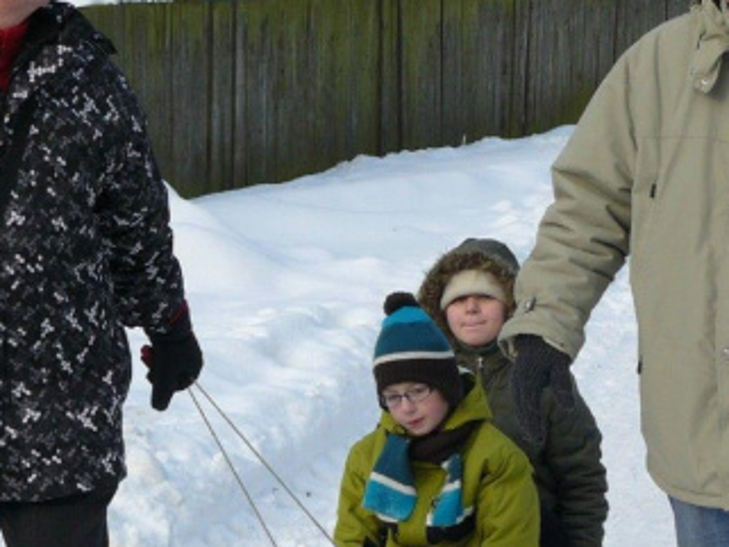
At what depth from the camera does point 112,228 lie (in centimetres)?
384

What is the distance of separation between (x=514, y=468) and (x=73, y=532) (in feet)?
4.88

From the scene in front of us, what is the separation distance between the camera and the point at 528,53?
15823 millimetres

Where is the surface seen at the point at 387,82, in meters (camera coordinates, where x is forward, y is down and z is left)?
(13.74, -1.16, -0.14)

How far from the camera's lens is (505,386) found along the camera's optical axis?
543cm

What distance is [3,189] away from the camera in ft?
11.8

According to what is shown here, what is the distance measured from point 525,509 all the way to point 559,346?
111 cm

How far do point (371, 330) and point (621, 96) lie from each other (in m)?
4.60

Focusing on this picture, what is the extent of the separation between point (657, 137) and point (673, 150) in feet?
0.16

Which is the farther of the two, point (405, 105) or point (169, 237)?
point (405, 105)

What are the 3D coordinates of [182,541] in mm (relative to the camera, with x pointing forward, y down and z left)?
(6265, 746, 505)

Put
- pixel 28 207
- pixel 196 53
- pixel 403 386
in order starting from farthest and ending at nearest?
1. pixel 196 53
2. pixel 403 386
3. pixel 28 207

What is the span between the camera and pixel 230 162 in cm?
1202

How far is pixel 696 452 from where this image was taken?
12.6ft

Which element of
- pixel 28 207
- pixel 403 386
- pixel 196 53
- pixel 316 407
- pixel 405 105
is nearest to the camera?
pixel 28 207

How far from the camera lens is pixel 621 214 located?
4005 millimetres

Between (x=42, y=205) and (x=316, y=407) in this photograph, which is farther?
(x=316, y=407)

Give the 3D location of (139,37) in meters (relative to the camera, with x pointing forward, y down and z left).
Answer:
(11.08, -1.16, 1.11)

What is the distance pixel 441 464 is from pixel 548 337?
1123 millimetres

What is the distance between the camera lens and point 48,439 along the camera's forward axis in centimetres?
363

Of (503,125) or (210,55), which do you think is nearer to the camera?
(210,55)

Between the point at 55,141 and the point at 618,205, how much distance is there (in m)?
1.01

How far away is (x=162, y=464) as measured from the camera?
6.44 metres
